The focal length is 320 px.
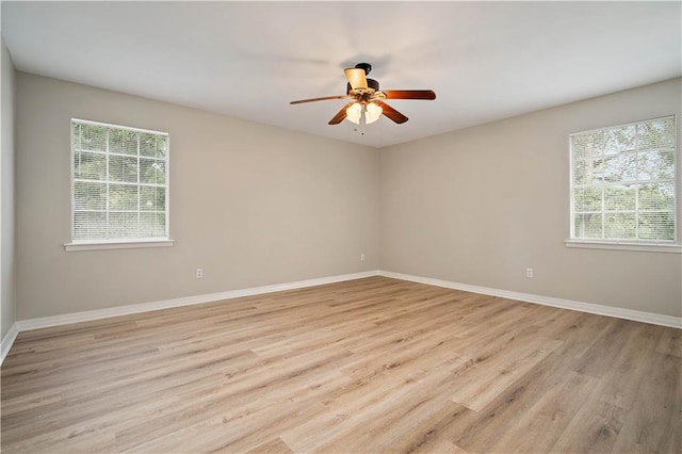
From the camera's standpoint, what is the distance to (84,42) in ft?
9.04

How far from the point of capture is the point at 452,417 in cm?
187

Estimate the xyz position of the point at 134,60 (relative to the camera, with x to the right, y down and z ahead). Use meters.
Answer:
(-1.95, -1.58, 3.06)

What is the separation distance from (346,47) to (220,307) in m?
3.37

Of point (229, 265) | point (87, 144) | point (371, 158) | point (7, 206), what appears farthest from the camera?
point (371, 158)

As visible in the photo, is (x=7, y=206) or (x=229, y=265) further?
(x=229, y=265)

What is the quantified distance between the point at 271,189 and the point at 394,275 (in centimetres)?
297

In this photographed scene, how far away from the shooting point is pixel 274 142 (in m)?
5.18

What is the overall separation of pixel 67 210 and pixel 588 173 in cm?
619

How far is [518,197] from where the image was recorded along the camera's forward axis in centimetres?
468

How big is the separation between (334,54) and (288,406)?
285 cm

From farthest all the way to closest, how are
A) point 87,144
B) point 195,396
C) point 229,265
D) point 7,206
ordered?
point 229,265 > point 87,144 > point 7,206 > point 195,396

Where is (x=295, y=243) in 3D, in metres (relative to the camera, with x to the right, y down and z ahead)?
(-0.77, 0.28, 5.45)

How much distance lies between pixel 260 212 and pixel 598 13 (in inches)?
171

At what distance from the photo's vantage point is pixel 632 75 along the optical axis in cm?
336

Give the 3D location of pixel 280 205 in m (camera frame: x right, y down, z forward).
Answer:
(-0.98, -0.36, 5.27)

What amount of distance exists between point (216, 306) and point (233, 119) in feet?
8.75

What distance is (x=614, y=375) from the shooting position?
238cm

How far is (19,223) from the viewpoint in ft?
10.8

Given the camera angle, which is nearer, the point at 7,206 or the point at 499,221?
the point at 7,206

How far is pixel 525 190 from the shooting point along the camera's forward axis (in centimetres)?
460

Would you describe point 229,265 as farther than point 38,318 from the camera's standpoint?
Yes

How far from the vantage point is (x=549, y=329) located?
3365 mm
